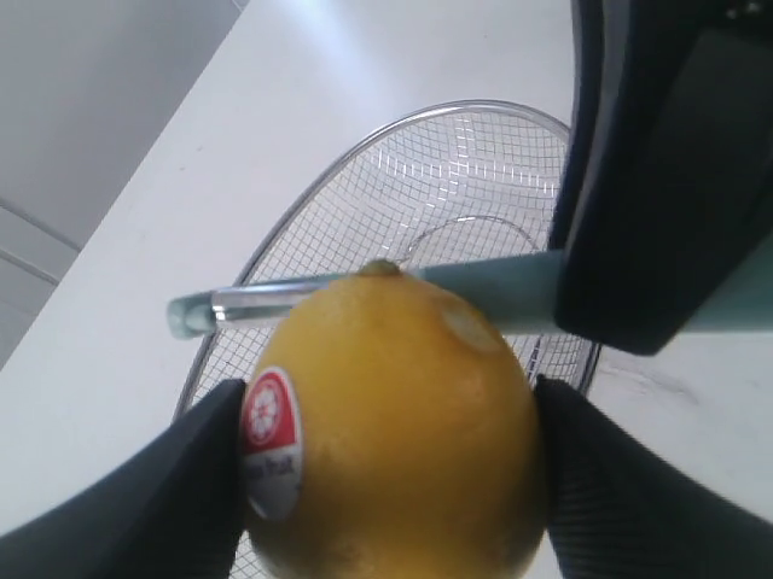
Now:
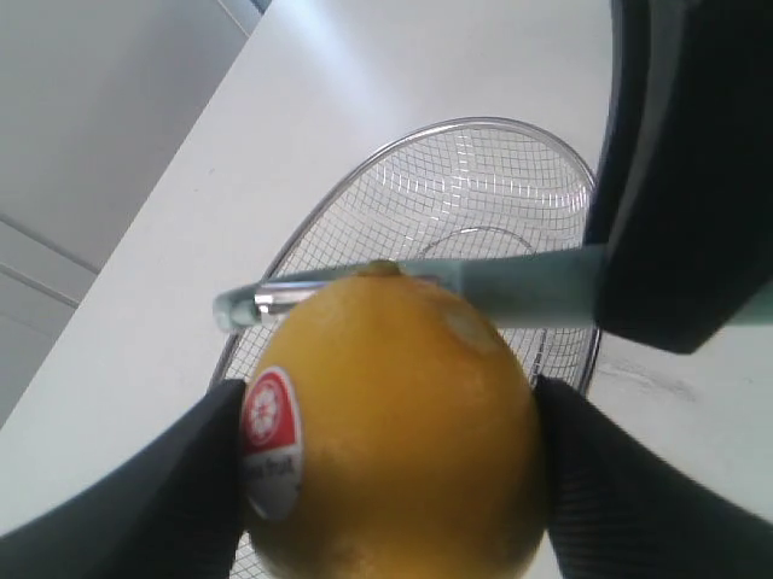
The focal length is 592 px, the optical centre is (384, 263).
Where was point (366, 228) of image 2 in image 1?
[359, 213]
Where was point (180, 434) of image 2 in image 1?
on the gripper
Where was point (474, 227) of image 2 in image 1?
[471, 215]
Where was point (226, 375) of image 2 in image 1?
[208, 364]
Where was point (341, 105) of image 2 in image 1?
[335, 85]
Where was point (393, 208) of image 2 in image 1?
[387, 193]
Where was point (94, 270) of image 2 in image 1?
[76, 249]
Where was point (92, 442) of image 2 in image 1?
[68, 427]
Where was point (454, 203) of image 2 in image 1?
[452, 190]
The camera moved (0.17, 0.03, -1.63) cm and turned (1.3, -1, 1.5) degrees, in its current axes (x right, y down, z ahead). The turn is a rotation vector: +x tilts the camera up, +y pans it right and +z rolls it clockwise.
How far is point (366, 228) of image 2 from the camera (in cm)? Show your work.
In image 1: (359, 213)
Lens distortion: small
Corrected for the turn = (359, 213) rotated by (-1.3, 1, -1.5) degrees = (368, 227)
Shift in x = 368 − 366 = 2 px, too small to triangulate
Estimated depth ≈ 40.7 cm
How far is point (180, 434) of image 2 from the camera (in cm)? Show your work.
In image 1: it moves with the camera, so can't triangulate
Estimated depth ≈ 9.3 cm
